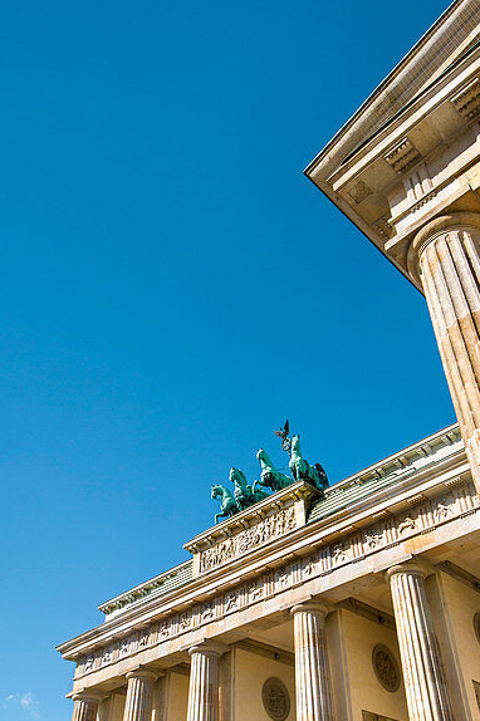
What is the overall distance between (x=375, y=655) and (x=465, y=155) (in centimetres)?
1641

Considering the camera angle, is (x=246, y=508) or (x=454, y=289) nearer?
(x=454, y=289)

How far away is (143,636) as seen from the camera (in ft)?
81.9

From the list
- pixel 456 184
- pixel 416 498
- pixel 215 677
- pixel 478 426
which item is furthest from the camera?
pixel 215 677

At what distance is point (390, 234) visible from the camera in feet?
33.3

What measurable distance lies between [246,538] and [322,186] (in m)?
15.8

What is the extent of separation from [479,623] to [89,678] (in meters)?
16.5

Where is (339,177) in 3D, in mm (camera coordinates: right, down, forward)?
(1528, -2701, 9892)

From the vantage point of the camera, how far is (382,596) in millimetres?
19646

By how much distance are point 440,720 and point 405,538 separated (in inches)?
183

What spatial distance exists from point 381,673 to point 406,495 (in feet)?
21.1

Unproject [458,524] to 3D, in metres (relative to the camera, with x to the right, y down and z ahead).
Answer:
(5.65, 4.26, 16.06)

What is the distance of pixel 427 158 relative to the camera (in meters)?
9.18

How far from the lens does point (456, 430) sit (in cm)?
1733

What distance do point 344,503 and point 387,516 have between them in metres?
1.94

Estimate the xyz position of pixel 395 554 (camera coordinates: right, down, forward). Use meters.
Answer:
(4.28, 5.35, 17.09)

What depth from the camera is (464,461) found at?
16.2 meters

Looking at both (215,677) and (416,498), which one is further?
(215,677)

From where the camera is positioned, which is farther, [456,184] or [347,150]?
[347,150]

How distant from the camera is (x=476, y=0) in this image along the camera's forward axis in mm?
9343

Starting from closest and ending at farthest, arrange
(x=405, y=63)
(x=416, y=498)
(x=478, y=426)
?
(x=478, y=426)
(x=405, y=63)
(x=416, y=498)

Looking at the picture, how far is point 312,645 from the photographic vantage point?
17887mm

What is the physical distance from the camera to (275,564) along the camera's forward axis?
67.1ft
